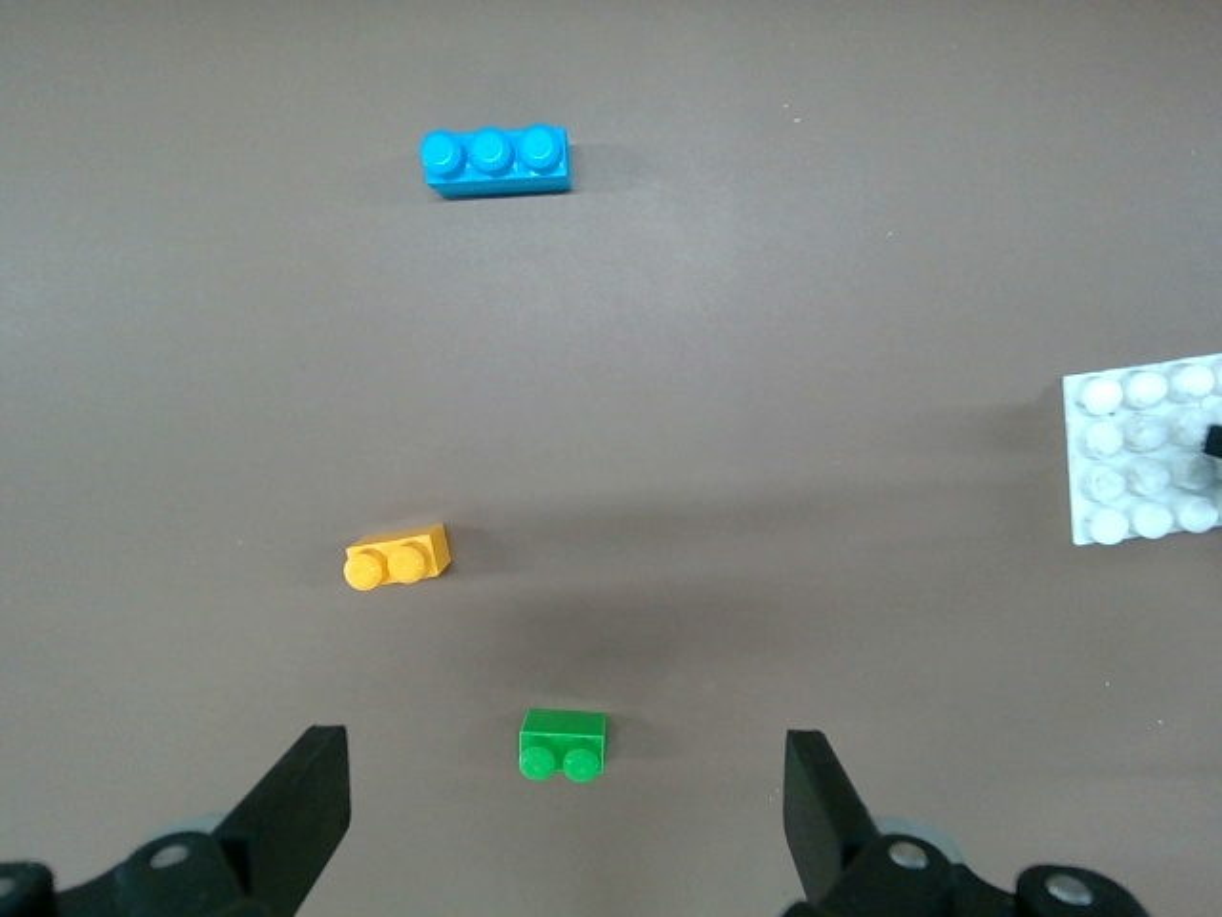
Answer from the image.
Q: Find the true width of the blue brick at pixel x=493, y=161.
A: The span of the blue brick at pixel x=493, y=161 from edge to edge is 4.5 cm.
Q: Which of the two, the blue brick at pixel x=493, y=161 or the yellow block at pixel x=413, y=554, is bigger when measured along its longest axis?
A: Comparing the real dimensions of the blue brick at pixel x=493, y=161 and the yellow block at pixel x=413, y=554, the bigger is the blue brick.
Q: Am I right that the yellow block at pixel x=413, y=554 is wider than 2 cm? Yes or no?
A: yes
Q: Is the green brick at pixel x=558, y=740's width bigger than 3 cm? Yes or no?
A: yes
Q: From this vantage point, how far off is the yellow block at pixel x=413, y=554?
A: The range from the camera to the yellow block at pixel x=413, y=554 is 51.6 cm.
